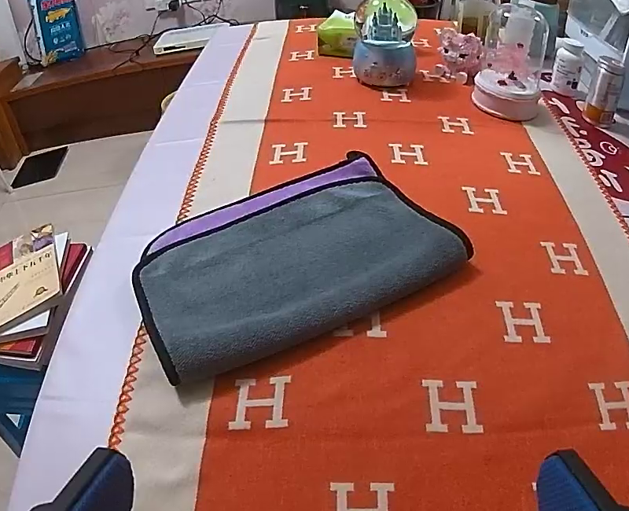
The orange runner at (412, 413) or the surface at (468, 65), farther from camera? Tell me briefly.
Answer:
The surface at (468, 65) is the more distant one.
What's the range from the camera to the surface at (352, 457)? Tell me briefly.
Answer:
Roughly 32.6 cm.
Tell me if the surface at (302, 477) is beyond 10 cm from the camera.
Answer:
Yes
